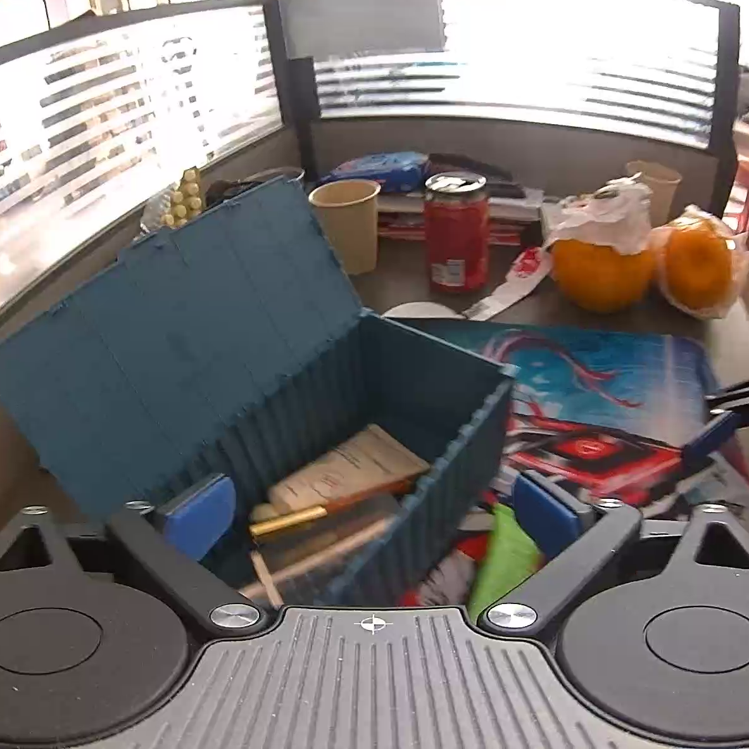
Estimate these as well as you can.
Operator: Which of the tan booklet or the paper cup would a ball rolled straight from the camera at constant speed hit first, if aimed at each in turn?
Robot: the tan booklet
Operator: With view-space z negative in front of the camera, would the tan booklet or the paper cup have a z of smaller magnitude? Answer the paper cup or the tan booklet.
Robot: the tan booklet
